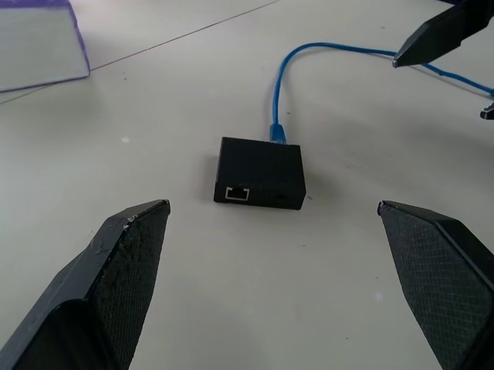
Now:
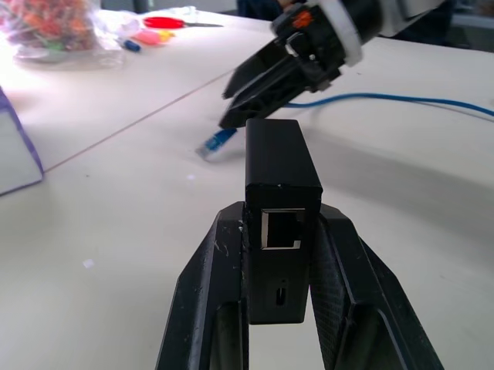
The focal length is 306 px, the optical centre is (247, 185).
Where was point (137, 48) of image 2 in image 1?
out of view
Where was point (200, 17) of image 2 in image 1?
out of view
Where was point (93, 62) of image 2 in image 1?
out of view
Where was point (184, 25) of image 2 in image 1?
out of view
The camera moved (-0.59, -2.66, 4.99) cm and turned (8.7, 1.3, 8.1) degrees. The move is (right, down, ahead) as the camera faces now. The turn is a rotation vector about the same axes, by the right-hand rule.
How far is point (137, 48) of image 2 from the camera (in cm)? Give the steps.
Same point in image 1: out of view, so can't triangulate
Depth by eye ≈ 48.2 cm
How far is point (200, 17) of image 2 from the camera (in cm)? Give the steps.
Same point in image 1: out of view, so can't triangulate
Depth by eye ≈ 74.6 cm
